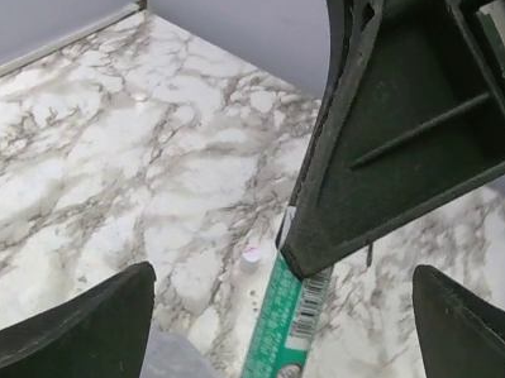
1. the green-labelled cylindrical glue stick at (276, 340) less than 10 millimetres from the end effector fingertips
no
